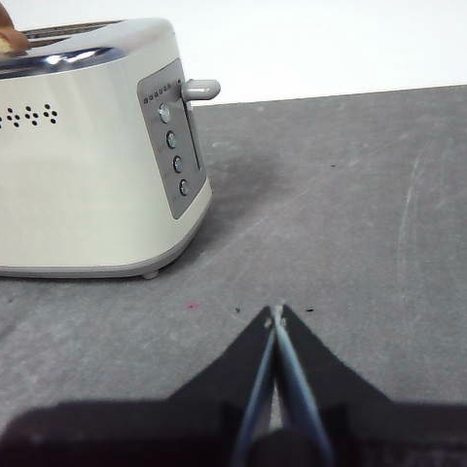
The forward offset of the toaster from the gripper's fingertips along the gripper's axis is 7.8 inches.
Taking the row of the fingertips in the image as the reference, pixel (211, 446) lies below it.
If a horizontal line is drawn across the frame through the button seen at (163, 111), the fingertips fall below it.
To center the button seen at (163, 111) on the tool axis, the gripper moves 3.4 inches to the left and 1.4 inches up.
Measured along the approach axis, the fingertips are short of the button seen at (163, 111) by 9.6 inches.
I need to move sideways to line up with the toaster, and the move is 5.4 inches to the left.
